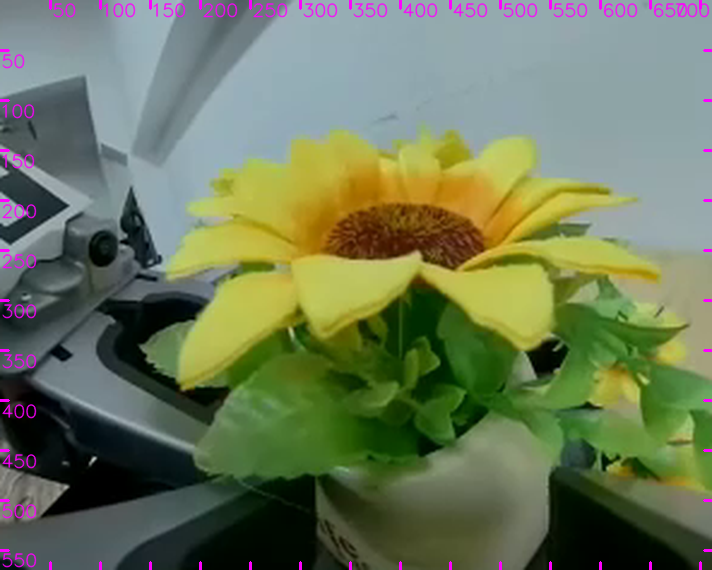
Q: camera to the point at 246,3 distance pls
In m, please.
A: Somewhere near 0.859 m.
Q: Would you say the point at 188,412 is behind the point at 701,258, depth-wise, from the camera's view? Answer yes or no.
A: No
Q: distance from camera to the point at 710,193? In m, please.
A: Its depth is about 0.283 m.
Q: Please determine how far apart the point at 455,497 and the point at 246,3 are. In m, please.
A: About 1.184 m.
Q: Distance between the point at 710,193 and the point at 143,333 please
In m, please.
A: About 0.533 m apart.
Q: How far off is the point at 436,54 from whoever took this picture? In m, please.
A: It's 0.504 m away.
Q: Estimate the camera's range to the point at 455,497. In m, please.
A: 0.084 m.
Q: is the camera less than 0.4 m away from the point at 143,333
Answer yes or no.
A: Yes
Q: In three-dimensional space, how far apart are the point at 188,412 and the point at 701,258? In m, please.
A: They're about 0.488 m apart.
